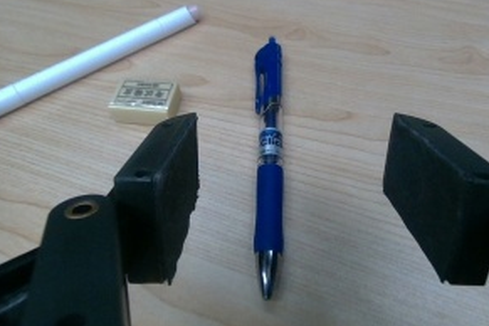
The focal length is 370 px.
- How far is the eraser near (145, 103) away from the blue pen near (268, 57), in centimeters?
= 7
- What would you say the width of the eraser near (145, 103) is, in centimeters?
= 2
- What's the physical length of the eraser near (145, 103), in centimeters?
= 3
